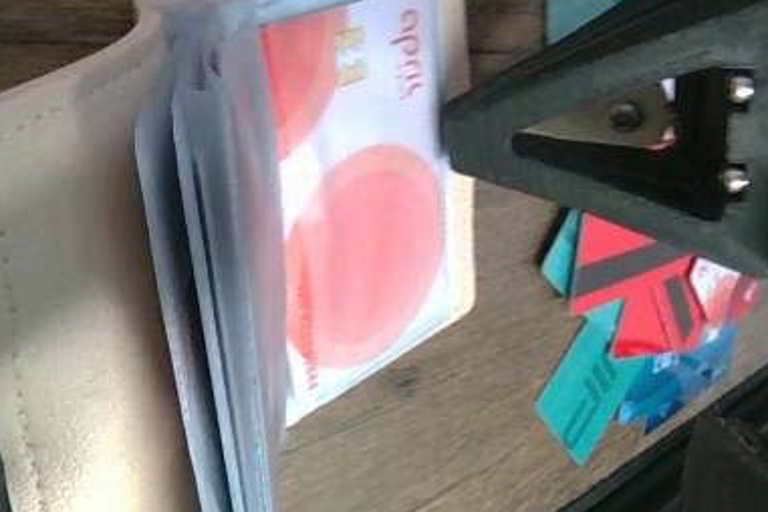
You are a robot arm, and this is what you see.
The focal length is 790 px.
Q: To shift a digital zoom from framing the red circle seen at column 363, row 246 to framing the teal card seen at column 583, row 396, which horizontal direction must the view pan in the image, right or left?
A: right
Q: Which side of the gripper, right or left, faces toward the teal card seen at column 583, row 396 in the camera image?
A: right
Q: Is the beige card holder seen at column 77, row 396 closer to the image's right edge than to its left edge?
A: no
